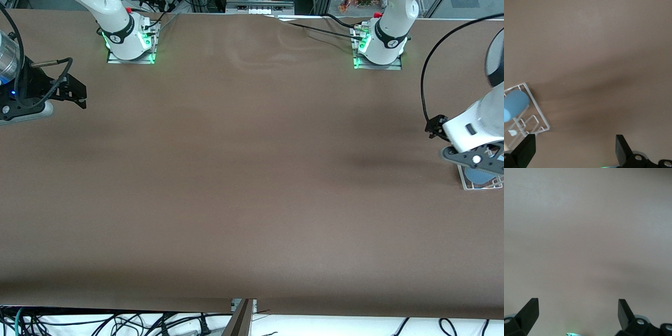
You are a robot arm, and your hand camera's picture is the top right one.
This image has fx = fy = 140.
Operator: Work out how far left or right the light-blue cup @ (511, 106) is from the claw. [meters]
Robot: 0.226 meters to the left.
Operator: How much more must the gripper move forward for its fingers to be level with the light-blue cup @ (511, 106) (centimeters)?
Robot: 26.7 centimeters.
